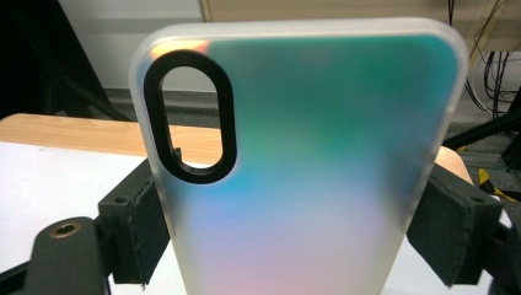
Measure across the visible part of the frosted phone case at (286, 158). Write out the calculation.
Actual size ≈ 6.8 cm
Edges: (150, 162), (436, 154)
Size in pixels = √((436 - 150)² + (162 - 154)²) = 286 px
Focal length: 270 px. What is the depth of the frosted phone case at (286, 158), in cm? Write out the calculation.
Distance from the camera = focal length × actual size / size in pixels = 270 × 6.8 / 286 = 6.4 cm
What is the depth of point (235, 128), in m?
0.059
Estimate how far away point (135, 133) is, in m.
0.452
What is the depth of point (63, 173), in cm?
36.6
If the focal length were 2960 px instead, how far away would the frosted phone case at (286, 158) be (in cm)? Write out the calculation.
Distance from the camera = focal length × actual size / size in pixels = 2960 × 6.8 / 286 = 70.4 cm
